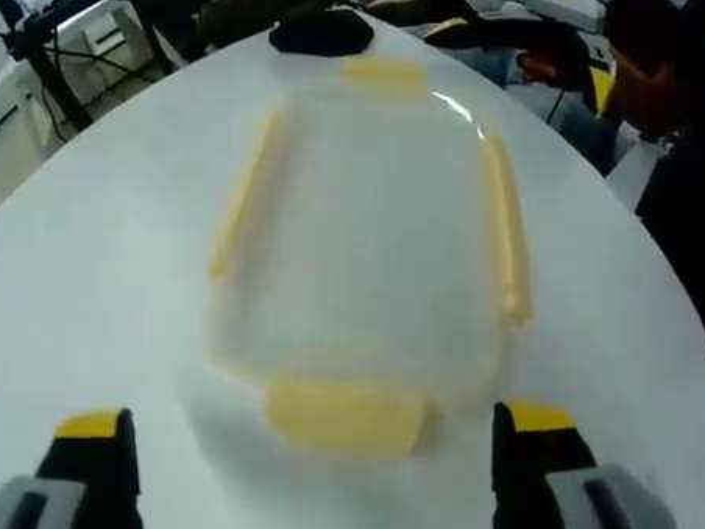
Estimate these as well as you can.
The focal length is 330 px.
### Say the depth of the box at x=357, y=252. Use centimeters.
Roughly 16.8 cm

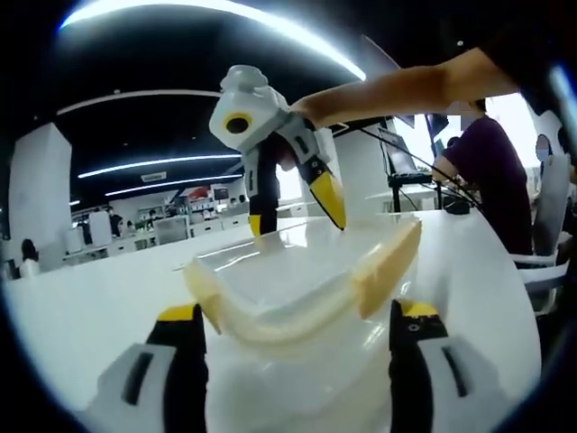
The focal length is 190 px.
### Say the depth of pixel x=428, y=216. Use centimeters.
Roughly 48.9 cm

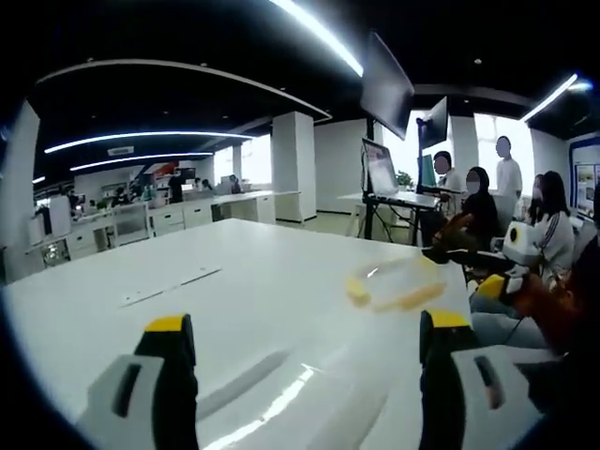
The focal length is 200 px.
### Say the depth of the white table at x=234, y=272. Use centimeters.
Roughly 47.3 cm

